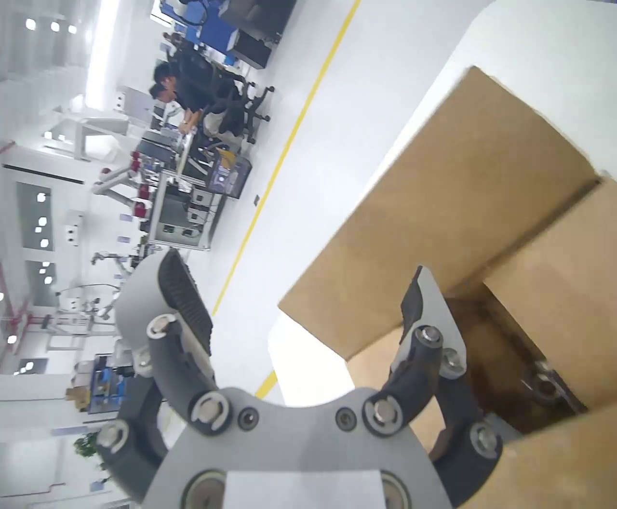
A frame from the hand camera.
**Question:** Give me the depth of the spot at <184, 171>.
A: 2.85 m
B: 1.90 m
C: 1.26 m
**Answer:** A

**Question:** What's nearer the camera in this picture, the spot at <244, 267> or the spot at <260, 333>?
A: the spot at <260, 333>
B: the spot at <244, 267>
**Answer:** A

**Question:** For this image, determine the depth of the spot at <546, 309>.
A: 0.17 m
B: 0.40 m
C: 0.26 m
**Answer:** A

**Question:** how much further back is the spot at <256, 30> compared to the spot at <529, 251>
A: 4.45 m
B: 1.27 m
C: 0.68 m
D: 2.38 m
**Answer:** D

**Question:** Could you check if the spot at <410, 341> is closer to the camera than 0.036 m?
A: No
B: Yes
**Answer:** A

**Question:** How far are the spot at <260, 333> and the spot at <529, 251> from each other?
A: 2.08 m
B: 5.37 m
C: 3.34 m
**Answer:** A

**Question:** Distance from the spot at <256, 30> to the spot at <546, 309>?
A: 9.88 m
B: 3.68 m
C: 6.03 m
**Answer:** B

